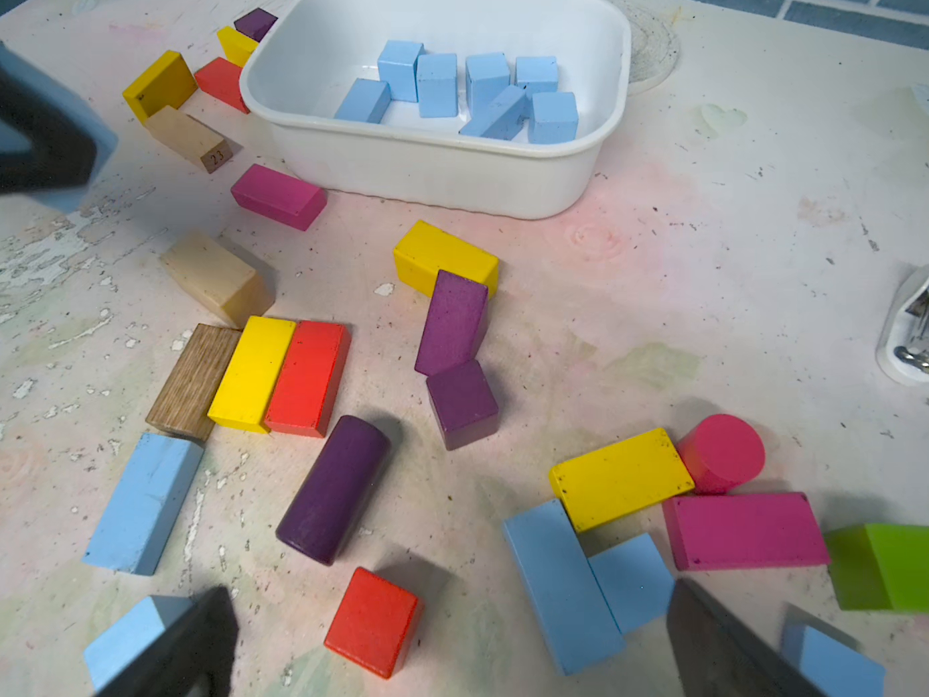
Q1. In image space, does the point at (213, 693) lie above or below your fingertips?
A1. Below

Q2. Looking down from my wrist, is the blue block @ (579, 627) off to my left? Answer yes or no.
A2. No

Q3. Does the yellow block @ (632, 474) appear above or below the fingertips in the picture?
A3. Above

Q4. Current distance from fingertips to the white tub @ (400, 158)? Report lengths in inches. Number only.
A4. 9.7

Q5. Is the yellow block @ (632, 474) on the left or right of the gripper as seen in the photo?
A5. right

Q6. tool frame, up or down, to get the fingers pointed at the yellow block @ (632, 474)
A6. down

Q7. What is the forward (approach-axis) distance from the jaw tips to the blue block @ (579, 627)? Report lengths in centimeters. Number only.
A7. 5.6

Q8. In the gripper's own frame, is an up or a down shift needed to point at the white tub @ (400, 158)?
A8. up

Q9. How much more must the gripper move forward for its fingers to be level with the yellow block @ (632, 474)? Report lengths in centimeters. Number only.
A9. 10.3

